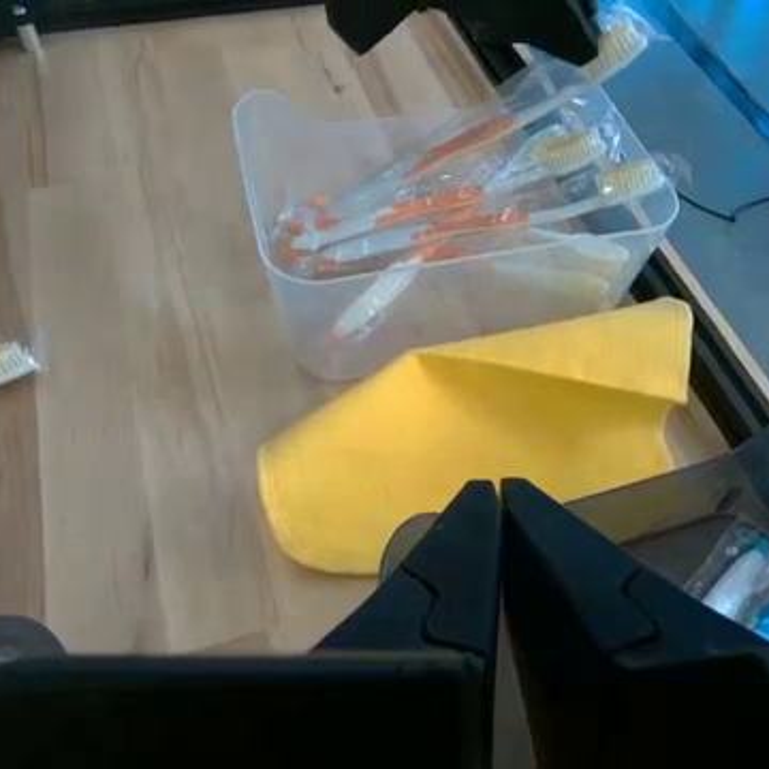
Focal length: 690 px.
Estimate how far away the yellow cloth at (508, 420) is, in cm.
31.3
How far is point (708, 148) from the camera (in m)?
2.00
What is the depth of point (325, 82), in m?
0.50
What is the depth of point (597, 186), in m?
0.34
